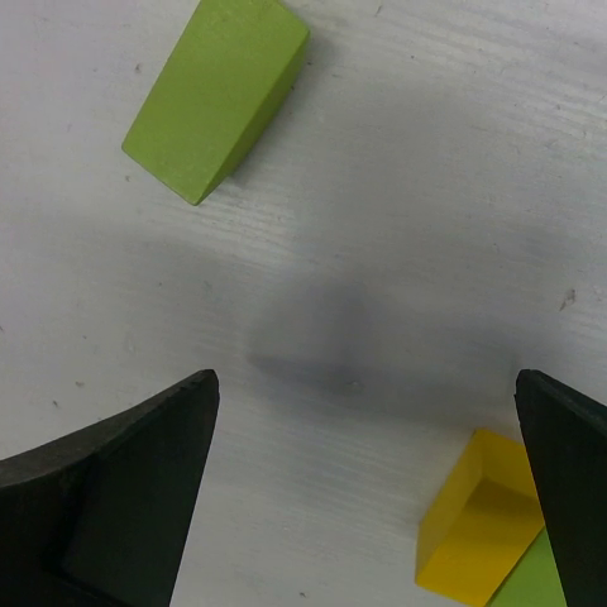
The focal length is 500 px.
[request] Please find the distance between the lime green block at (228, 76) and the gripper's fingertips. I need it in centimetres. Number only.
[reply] 9
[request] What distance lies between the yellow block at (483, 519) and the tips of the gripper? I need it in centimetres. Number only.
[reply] 6
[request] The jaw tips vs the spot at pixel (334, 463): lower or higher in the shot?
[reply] higher
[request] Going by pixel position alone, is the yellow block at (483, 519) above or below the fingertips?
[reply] below
